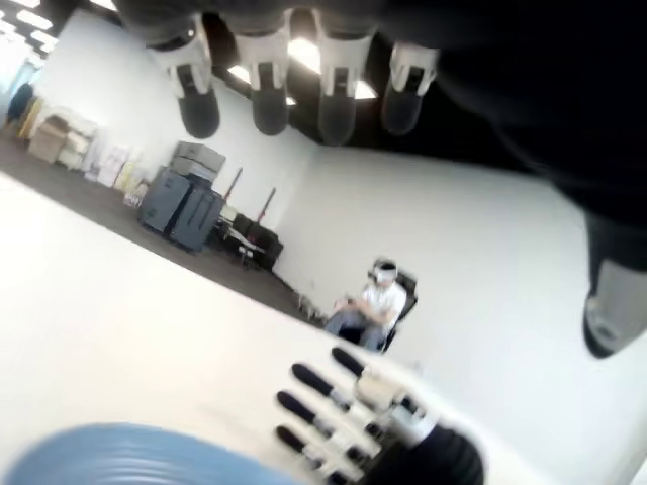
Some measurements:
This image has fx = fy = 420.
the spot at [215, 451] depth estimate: 7.0 in
